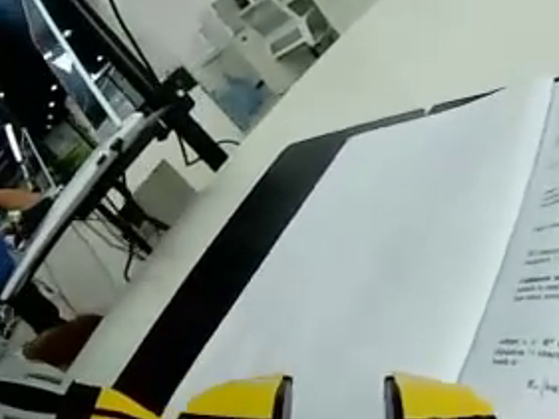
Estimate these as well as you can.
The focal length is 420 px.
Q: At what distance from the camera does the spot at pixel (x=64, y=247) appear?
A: 64.5 inches
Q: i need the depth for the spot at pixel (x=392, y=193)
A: 9.4 inches
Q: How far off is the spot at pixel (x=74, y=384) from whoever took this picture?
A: 9.1 inches
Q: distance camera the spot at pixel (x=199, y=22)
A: 162.2 inches
